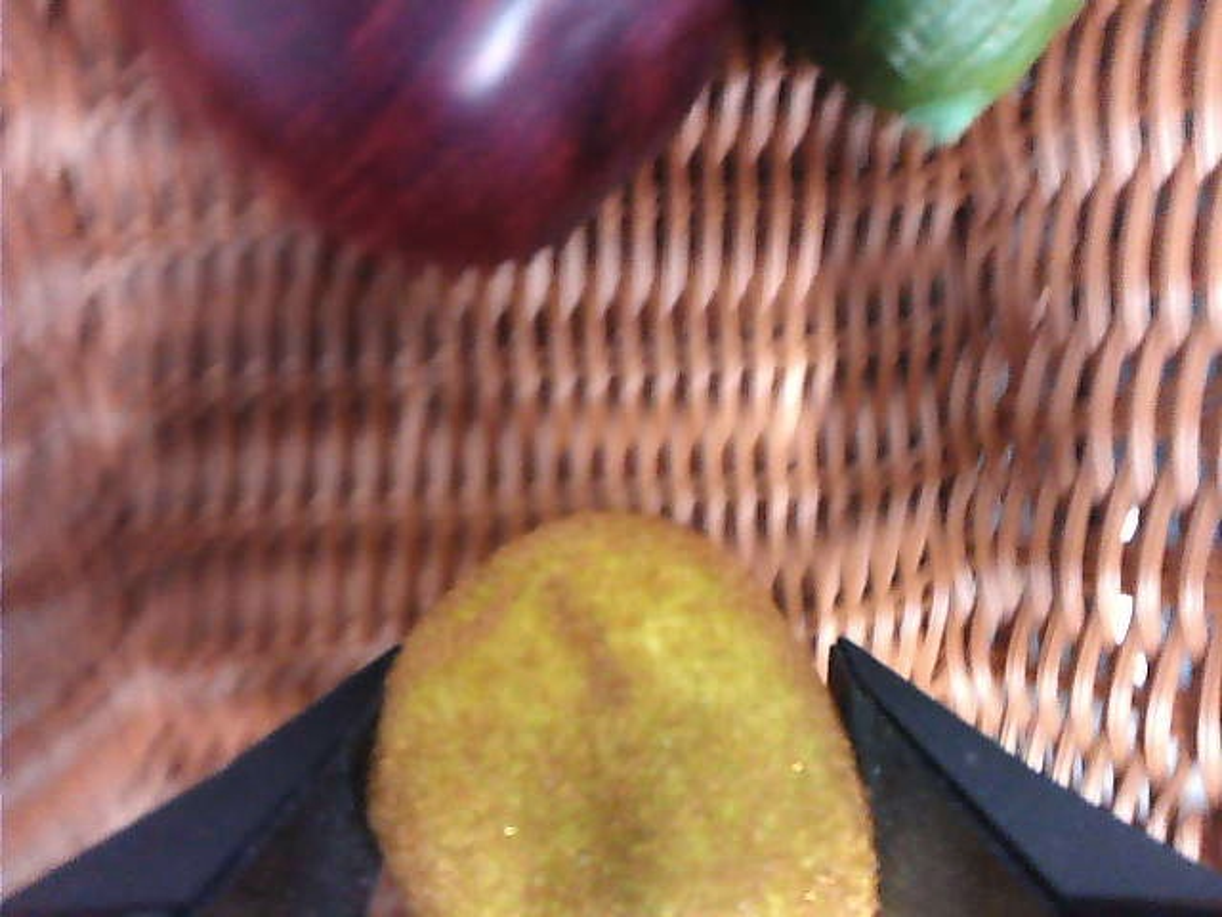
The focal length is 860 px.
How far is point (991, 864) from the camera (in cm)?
7.8
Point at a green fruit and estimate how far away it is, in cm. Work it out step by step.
Position in the image: (613, 740)
Edge pixels: (382, 716), (835, 716)
Size in pixels = 835 - 382 = 453 px
Actual size: about 5.0 cm
Depth = focal length * actual size / size in pixels = 860 * 5.0 / 453 = 9.5 cm
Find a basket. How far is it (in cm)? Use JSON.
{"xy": [913, 371], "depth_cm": 14.3}
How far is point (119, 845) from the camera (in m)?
0.076
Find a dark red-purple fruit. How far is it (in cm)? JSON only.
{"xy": [451, 132], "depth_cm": 8.2}
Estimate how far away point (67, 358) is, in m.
0.123
